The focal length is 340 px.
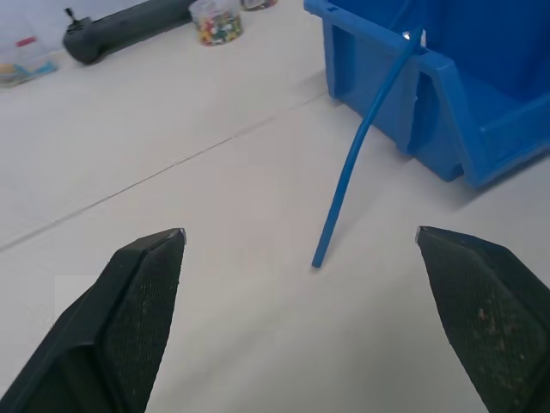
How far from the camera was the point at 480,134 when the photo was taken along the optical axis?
18.6cm

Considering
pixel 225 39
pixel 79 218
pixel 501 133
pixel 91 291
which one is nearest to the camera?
pixel 91 291

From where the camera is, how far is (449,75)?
0.172 m

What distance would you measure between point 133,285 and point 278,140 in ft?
0.769

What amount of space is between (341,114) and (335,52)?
0.051m

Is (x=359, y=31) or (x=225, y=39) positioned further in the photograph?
(x=225, y=39)

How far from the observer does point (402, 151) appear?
24.0cm

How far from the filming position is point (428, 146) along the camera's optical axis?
224 mm

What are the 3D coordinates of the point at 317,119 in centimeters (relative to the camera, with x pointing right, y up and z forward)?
(3.7, 7.8, 29.8)

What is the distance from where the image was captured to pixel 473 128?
0.600ft

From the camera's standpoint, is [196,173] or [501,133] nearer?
[501,133]

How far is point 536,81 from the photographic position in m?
0.237

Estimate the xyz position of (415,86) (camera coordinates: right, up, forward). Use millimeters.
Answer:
(82, 71, 197)

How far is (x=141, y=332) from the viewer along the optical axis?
69mm

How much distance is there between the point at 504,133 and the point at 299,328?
0.159 meters

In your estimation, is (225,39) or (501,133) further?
(225,39)

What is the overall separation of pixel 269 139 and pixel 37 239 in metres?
0.200

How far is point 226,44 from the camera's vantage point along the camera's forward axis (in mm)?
440

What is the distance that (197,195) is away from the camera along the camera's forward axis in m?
0.261

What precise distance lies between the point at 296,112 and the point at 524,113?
6.87 inches

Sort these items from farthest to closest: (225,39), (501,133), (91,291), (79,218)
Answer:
(225,39)
(79,218)
(501,133)
(91,291)

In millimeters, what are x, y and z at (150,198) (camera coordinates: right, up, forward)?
(-98, 8, 268)

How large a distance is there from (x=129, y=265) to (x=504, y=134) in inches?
8.20
